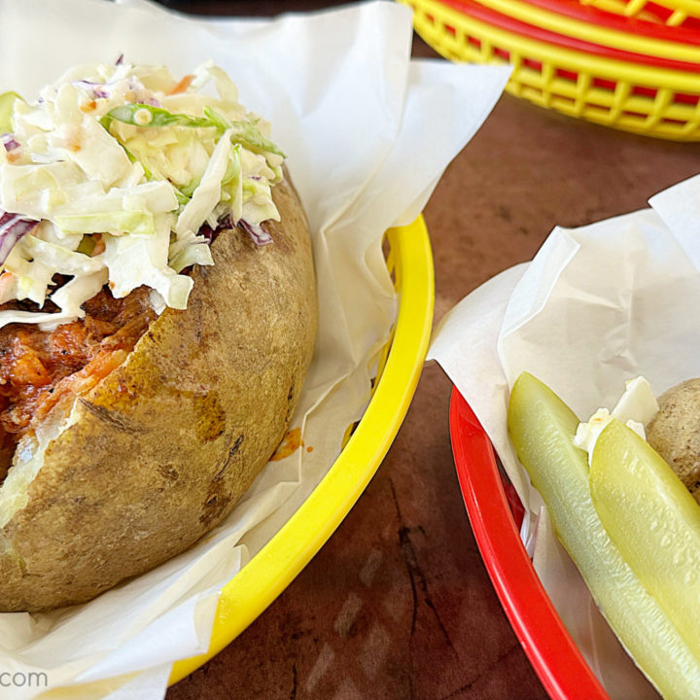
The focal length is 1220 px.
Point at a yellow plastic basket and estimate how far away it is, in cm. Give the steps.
Pixel: (353, 454)
Opposite edges: (178, 680), (427, 232)
Span in pixels = sqrt((427 - 178)^2 + (680 - 232)^2) = 513 px
Real span ≈ 14.0 cm
Depth = focal length * real span / span in pixels = 1220 * 14.0 / 513 = 33.3 cm
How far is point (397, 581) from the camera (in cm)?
36.3
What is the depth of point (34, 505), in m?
0.303
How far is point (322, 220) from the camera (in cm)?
42.6
